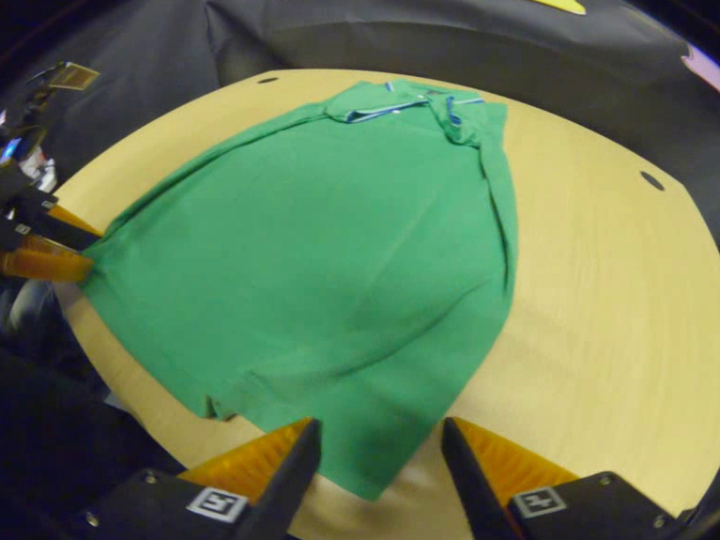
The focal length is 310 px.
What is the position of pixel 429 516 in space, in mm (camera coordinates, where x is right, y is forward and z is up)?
(34, 99, -139)

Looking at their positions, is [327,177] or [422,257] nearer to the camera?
[422,257]

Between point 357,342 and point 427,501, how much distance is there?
0.354 feet

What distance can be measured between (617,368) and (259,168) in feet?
1.202

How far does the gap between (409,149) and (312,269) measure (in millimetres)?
193

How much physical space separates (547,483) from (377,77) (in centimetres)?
70.3

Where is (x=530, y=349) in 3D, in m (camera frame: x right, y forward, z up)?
(0.105, 0.157, -0.053)

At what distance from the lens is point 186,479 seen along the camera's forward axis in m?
0.063

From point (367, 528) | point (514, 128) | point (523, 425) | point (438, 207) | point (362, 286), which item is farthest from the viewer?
point (514, 128)

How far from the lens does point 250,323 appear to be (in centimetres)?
17.1

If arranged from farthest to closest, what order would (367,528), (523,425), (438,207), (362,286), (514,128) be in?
(514,128) > (438,207) > (362,286) > (523,425) > (367,528)

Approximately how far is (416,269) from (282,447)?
143mm

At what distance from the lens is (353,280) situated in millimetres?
188

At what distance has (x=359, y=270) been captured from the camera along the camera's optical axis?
0.193 metres

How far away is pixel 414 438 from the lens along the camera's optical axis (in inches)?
5.03

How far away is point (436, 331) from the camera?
165 millimetres

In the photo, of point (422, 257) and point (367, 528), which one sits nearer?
point (367, 528)

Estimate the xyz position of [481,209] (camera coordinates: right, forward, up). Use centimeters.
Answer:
(10.0, 23.2, 5.9)

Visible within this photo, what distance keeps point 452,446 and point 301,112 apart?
44.6 centimetres

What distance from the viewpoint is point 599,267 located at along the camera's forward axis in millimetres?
198

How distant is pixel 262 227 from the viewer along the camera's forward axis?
22.2 centimetres

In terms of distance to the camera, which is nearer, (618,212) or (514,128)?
(618,212)

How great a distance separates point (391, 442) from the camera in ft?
0.416
